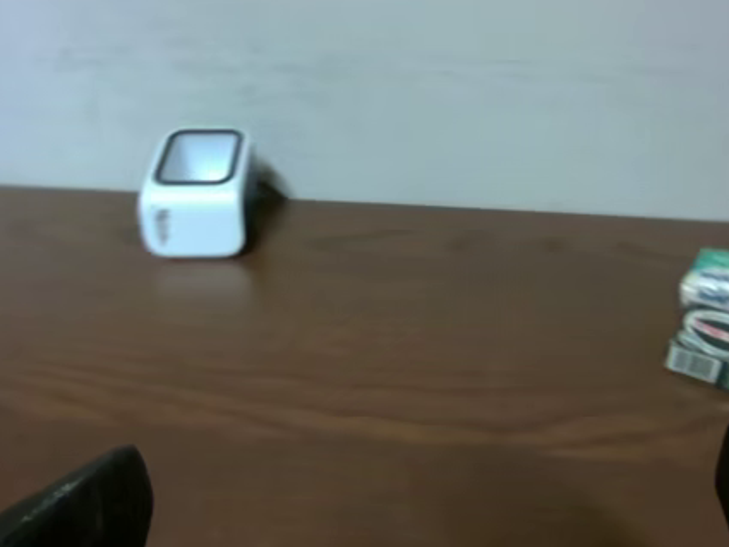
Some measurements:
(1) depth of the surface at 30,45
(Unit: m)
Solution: Around 0.599m.
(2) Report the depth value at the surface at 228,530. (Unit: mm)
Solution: Close to 278mm.
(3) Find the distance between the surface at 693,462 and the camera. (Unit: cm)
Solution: 29.5cm, roughly.
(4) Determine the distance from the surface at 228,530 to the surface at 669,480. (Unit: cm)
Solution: 23.4cm
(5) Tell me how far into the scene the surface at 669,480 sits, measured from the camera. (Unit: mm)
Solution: Looks like 286mm.
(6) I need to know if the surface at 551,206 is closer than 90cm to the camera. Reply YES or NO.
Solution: YES
